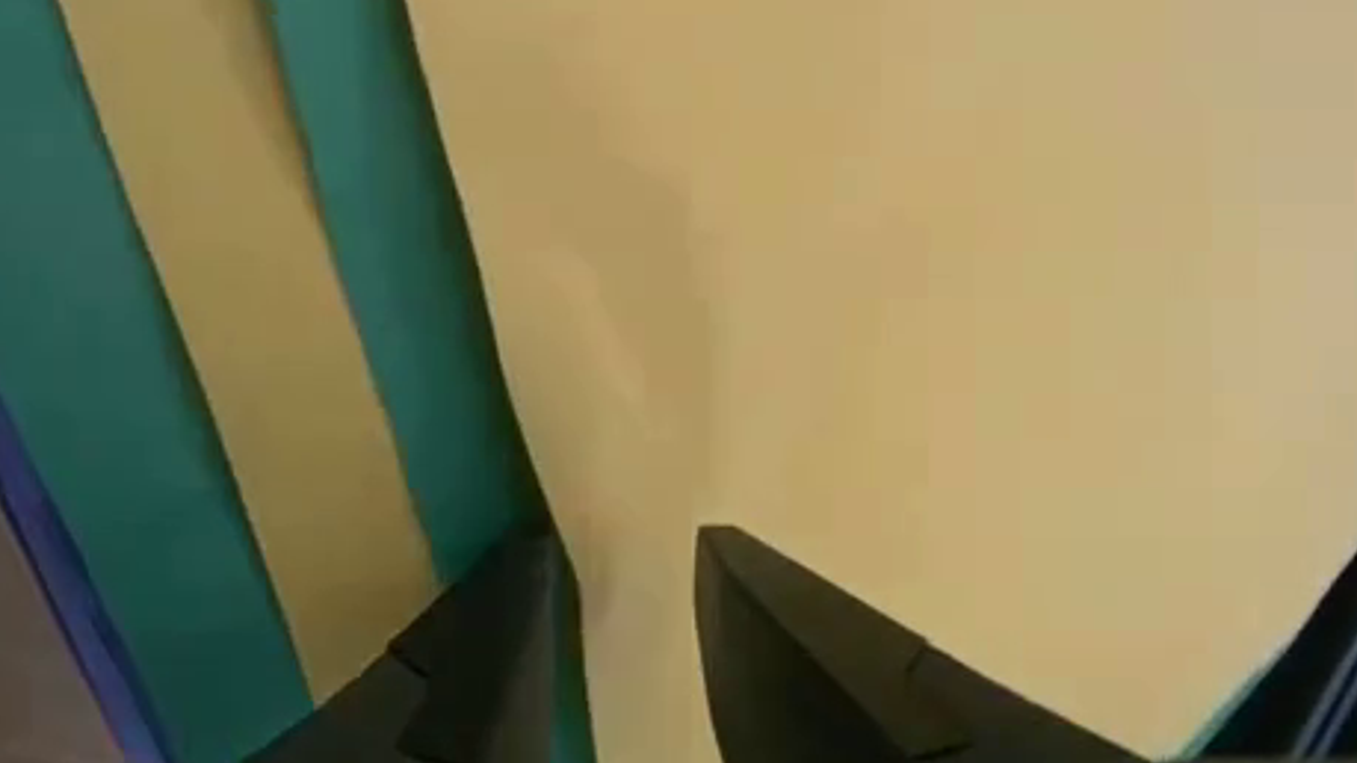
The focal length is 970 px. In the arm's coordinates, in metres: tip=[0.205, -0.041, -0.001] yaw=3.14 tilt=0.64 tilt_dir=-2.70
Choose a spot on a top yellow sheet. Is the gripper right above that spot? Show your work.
Top yellow sheet: at (610, 436)
Spot straight below the gripper: (589, 553)
Gap right in the picture ≈ 0.002 m
Gap up in the picture ≈ 0.014 m
Picture right, in the arm's axes = (cos(yaw), sin(yaw)) = (cos(3.14), sin(3.14)) = (-1.000, 0.002)
Picture up, in the arm's axes = (-sin(yaw), cos(yaw)) = (-0.002, -1.000)
Move = gap right × picture right + gap up × picture up = 0.002 × (-1.000, 0.002) + 0.014 × (-0.002, -1.000) = (-0.002, -0.014) m
Goal = tip + move = (0.205, -0.041) + (-0.002, -0.014) = (0.203, -0.055) m
Length of the move = √((-0.002)² + (-0.014)²) = 0.014 m
Lined up (within 0.02 m)? 0.014 < 0.02, so yes
